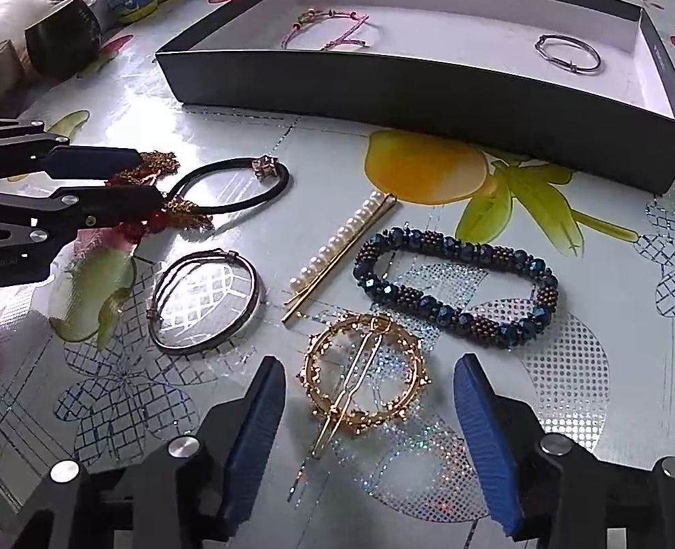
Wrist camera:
What depth does the camera see the spot at pixel (587, 125) at?
A) 270 millimetres B) 143 millimetres C) 960 millimetres D) 509 millimetres
B) 143 millimetres
The spot at pixel (125, 454) — depth?
A) 124 millimetres B) 198 millimetres
A) 124 millimetres
Compute the depth of the spot at pixel (75, 112) in camera coordinates.
A) 200 millimetres B) 288 millimetres C) 414 millimetres
B) 288 millimetres
how far is it the spot at pixel (108, 251) to the spot at pixel (104, 188)
A) 19 millimetres B) 62 millimetres C) 113 millimetres D) 34 millimetres
D) 34 millimetres
Depth-wise, the spot at pixel (623, 20) or the spot at pixel (410, 227): which comes first?
A) the spot at pixel (623, 20) B) the spot at pixel (410, 227)
B) the spot at pixel (410, 227)
At what distance from the camera does the spot at pixel (104, 188) appear?
A) 78 millimetres B) 112 millimetres C) 161 millimetres
C) 161 millimetres
